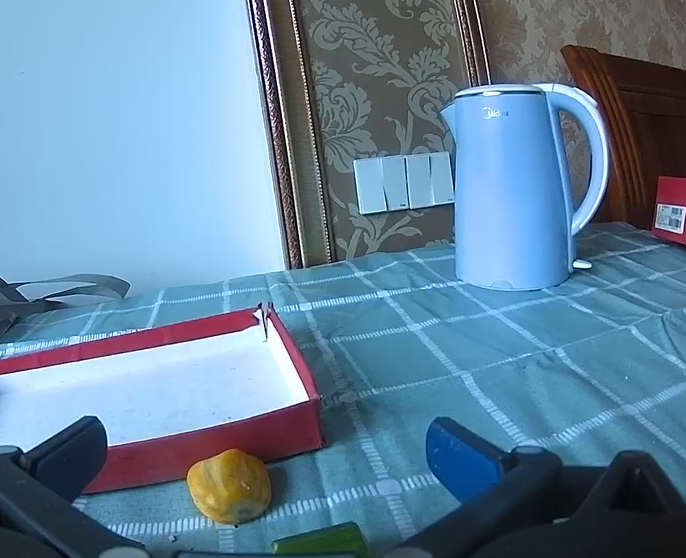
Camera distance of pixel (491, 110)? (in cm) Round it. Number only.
50
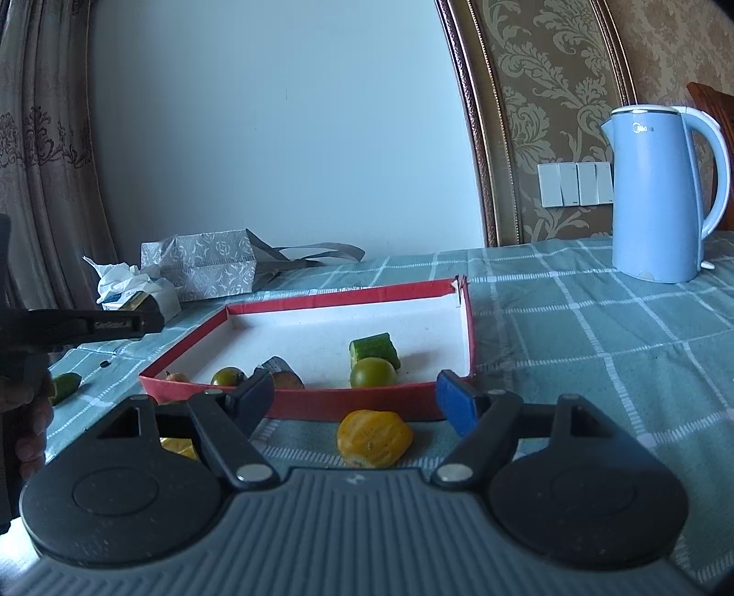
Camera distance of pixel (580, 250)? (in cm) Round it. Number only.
46
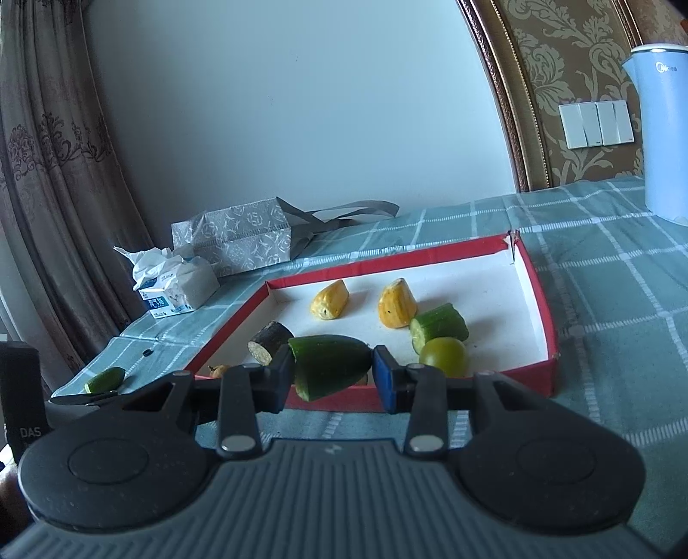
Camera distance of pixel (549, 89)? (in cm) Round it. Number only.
43
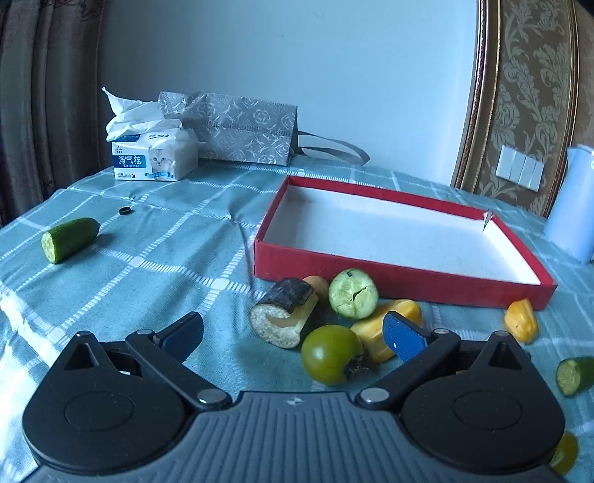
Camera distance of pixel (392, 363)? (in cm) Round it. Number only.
16
